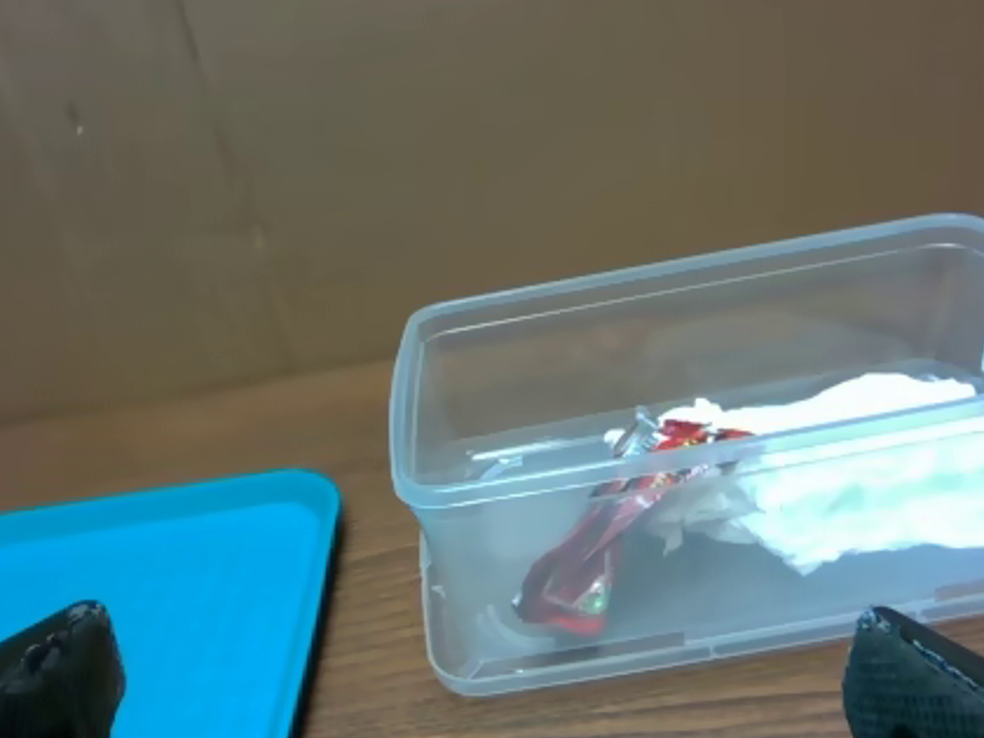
The gap from the gripper tips to the tub near (509, 488) is around 0.177m.
